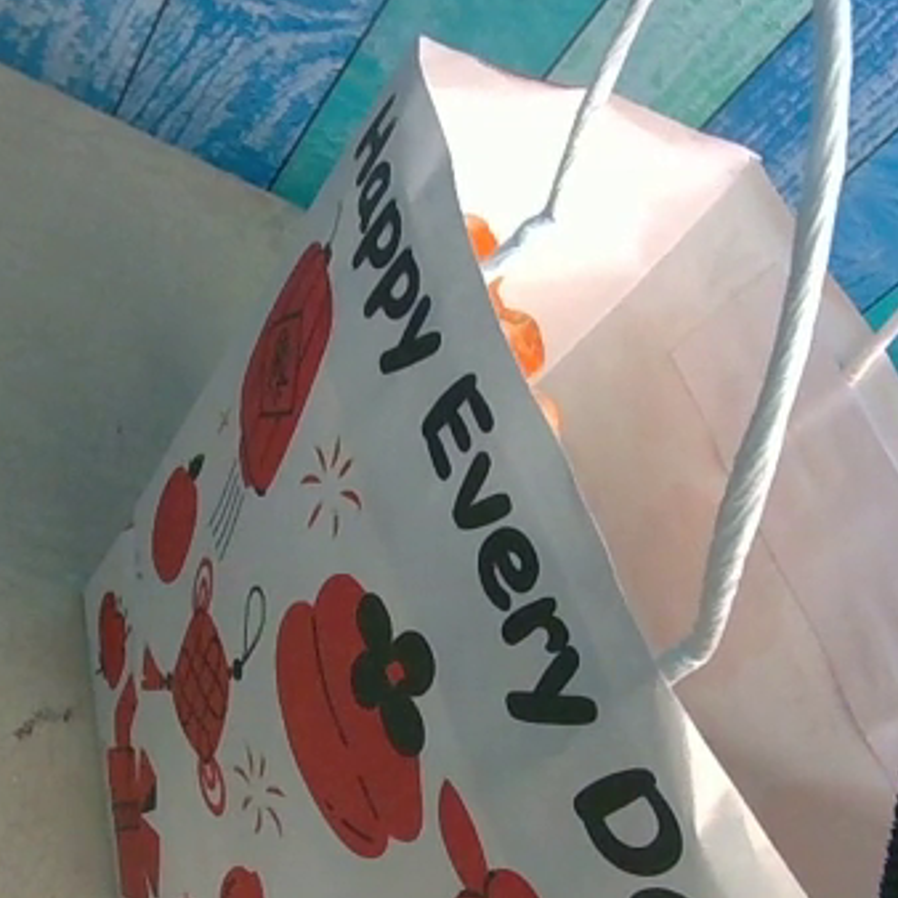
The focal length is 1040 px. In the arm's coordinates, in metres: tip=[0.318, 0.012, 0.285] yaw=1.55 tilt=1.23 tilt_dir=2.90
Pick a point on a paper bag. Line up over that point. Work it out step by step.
Paper bag: at (431, 628)
Spot straight below the gripper: below the picture
Offset right in the picture ≈ 0.041 m
Offset up in the picture ≈ 0.065 m
Picture right, in the arm's axes = (cos(yaw), sin(yaw)) = (cos(1.55), sin(1.55)) = (0.021, 1.000)
Picture up, in the arm's axes = (-sin(yaw), cos(yaw)) = (-1.000, 0.021)
Move = offset right × picture right + offset up × picture up = 0.041 × (0.021, 1.000) + 0.065 × (-1.000, 0.021) = (-0.064, 0.042) m
Target = tip + move = (0.318, 0.012) + (-0.064, 0.042) = (0.254, 0.054) m
Length of the move = √((-0.064)² + 0.042²) = 0.077 m
Already lined up (within 0.02 m)? 0.077 ≥ 0.02, so no
